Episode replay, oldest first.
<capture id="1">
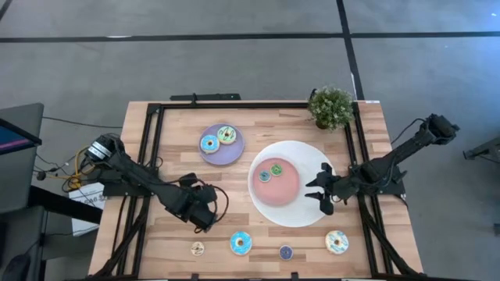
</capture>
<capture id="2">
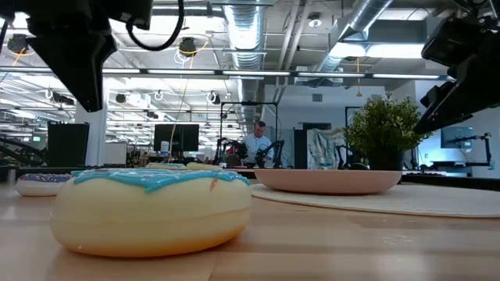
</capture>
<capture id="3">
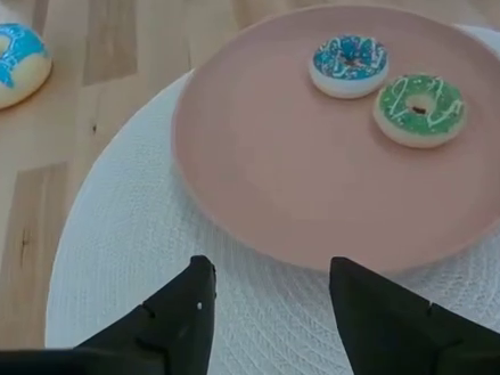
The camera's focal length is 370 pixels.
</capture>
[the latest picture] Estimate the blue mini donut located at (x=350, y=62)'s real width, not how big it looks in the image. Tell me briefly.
Something like 4.8 centimetres.

